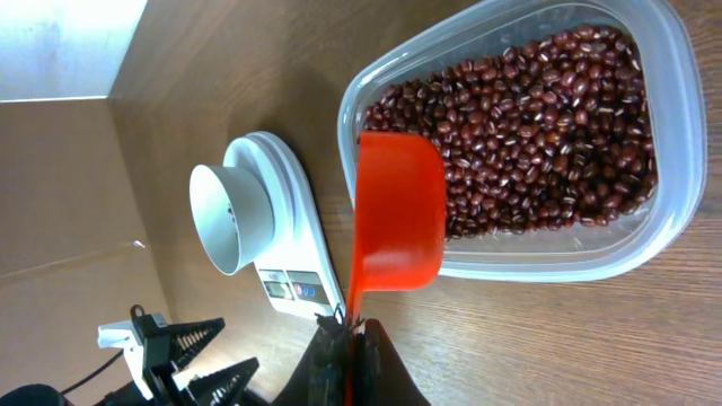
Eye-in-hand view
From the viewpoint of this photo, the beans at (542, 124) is 17.7 centimetres away.
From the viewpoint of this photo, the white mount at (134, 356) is 35.9 centimetres away.
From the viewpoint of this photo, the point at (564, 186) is 17.8 centimetres away.
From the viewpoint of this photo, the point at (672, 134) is 11.3 centimetres away.
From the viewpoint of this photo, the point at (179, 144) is 67.1 centimetres away.
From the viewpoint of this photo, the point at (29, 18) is 61.7 centimetres away.
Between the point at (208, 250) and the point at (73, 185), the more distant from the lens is the point at (73, 185).
